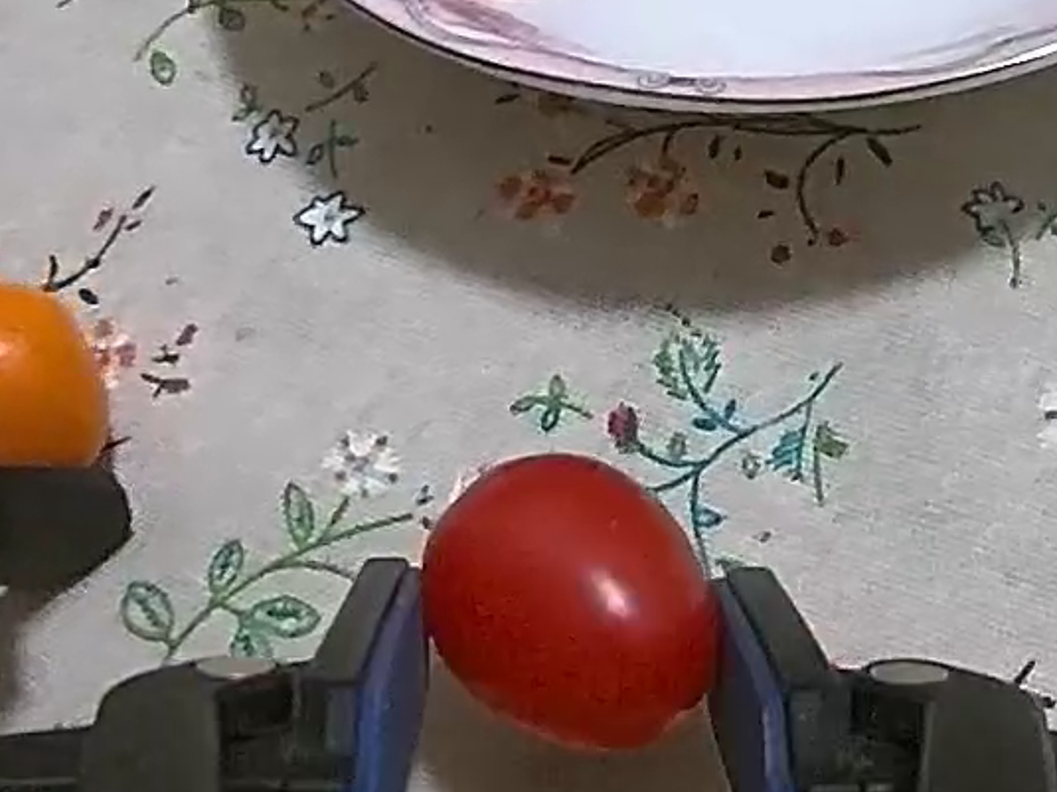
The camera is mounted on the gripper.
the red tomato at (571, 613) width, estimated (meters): 0.03
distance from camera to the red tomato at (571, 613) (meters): 0.13
